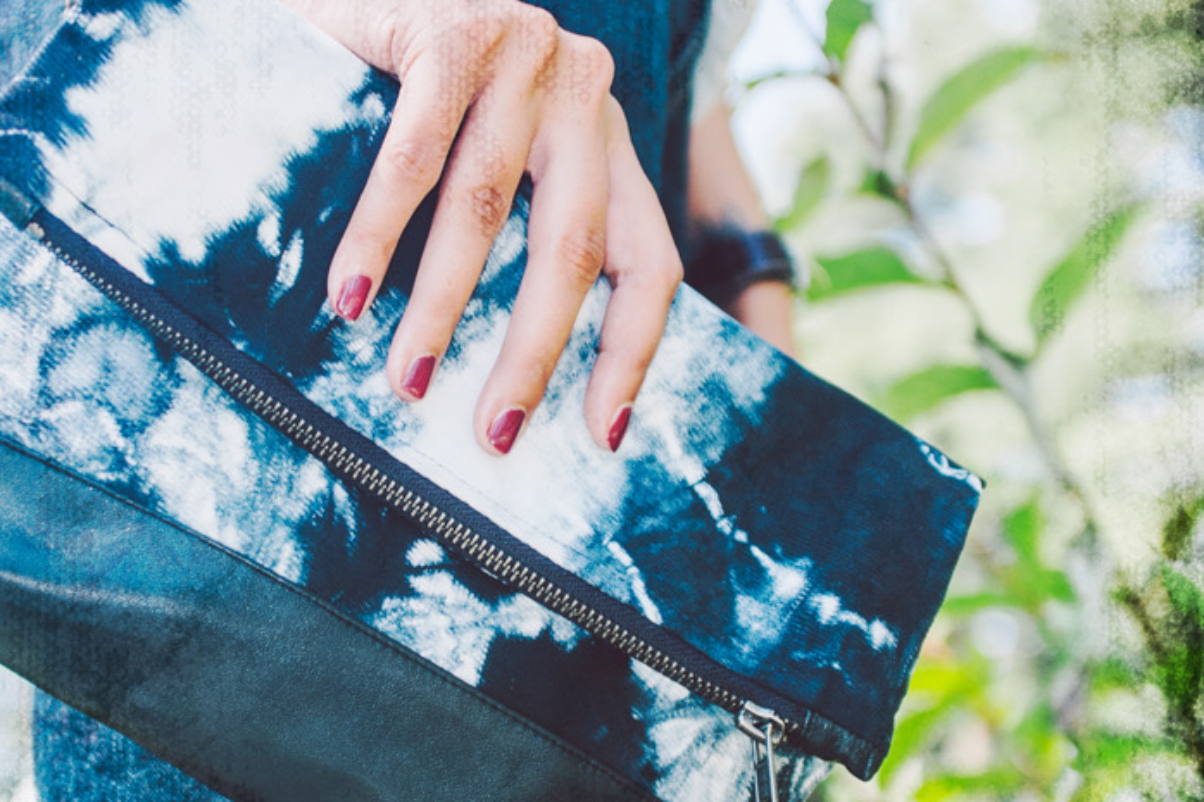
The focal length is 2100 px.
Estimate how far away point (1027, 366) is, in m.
0.641
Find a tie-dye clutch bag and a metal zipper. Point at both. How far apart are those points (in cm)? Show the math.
Tie-dye clutch bag: at (380, 520), depth ≈ 54.9 cm
Metal zipper: at (413, 497), depth ≈ 55.2 cm
Offset across the image ≈ 1.0 cm
Depth offset = 55.2 - 54.9 = 0.3 cm
Straight-line distance = √(offset across the image² + depth offset²) = √(1.0² + 0.3²) = 1.0 cm
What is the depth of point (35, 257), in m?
0.545
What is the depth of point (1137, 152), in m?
0.635
